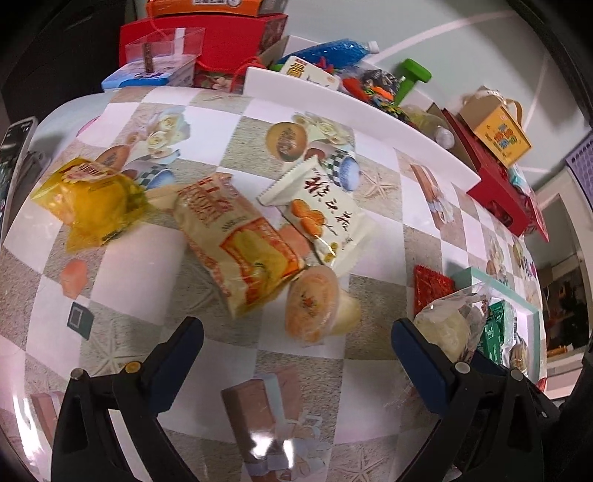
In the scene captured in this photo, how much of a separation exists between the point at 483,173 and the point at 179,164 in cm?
51.9

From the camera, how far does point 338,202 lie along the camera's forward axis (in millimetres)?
175

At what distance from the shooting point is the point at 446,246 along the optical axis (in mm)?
229

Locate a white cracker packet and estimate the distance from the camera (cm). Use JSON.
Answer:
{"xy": [323, 207], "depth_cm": 16.7}

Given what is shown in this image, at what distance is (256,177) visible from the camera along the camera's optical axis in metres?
0.182

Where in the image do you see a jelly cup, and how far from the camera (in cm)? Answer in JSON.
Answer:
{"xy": [315, 308], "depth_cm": 13.0}

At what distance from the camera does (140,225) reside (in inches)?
5.46

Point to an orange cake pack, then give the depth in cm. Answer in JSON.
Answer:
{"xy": [237, 237], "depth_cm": 11.8}

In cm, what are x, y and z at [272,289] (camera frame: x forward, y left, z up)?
(12.8, 1.3, -1.9)

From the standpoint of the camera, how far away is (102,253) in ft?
0.399

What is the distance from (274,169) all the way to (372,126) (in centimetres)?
17.2

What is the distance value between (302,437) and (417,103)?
2.273 feet

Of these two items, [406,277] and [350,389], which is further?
[406,277]

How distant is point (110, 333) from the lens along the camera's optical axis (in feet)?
0.347

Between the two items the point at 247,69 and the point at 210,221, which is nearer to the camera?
the point at 210,221

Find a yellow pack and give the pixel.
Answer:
[93, 200]

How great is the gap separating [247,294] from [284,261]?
0.101ft

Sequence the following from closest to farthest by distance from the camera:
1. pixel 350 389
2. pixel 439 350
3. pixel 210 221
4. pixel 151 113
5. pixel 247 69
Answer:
1. pixel 439 350
2. pixel 210 221
3. pixel 350 389
4. pixel 151 113
5. pixel 247 69

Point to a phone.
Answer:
(14, 148)

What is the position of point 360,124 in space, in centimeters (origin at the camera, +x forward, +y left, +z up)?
(25.9, -8.7, 17.4)

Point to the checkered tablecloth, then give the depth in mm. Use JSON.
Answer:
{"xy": [148, 278], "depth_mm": 128}

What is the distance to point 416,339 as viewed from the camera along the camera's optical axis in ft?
0.280

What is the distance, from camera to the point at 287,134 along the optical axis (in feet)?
0.666
